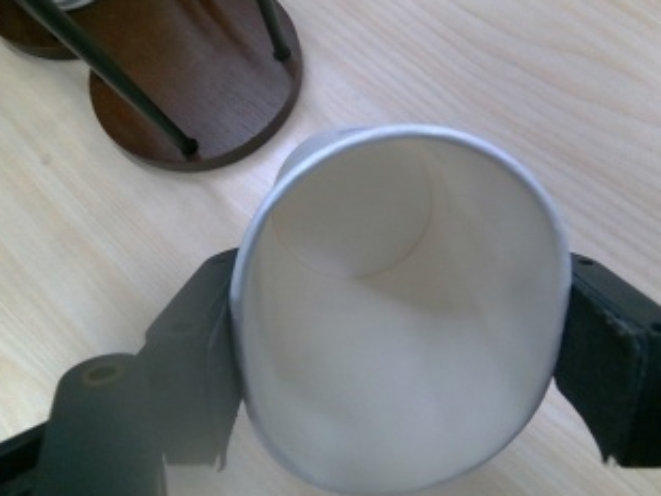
> which one is more distant pixel (311, 349) or pixel (7, 313)
pixel (7, 313)
> I want the depth gap: how far behind pixel (386, 486) is pixel (103, 146)?
0.156 meters
> Between pixel (103, 146) and pixel (311, 349), what's the distance?
0.186 meters
> how far away is pixel (317, 467) from the camera in this shot
0.083 meters
> How far is pixel (244, 58) from me, looking through this camera?
0.229 meters
> Tell me the distance from the viewpoint to pixel (185, 304).
0.078 meters
